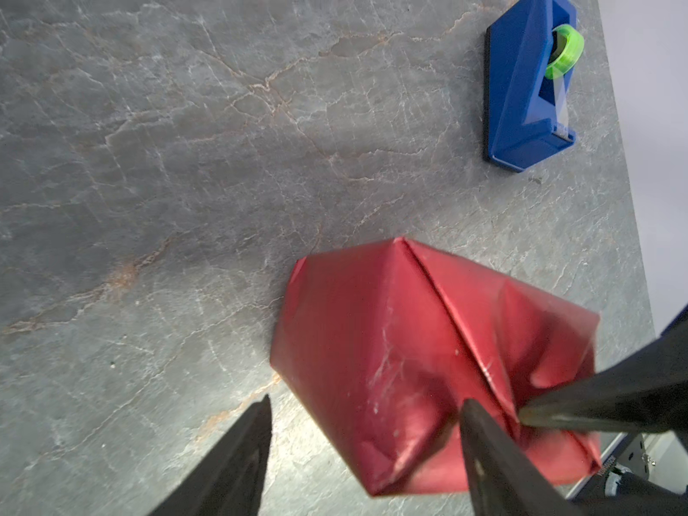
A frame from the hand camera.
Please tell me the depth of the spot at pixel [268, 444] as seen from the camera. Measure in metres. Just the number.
0.096

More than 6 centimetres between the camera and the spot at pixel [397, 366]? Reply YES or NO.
YES

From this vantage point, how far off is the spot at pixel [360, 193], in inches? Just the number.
9.6

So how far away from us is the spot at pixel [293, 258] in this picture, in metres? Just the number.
0.218

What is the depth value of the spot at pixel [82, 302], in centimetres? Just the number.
16.9

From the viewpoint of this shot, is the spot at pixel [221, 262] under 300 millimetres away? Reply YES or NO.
YES

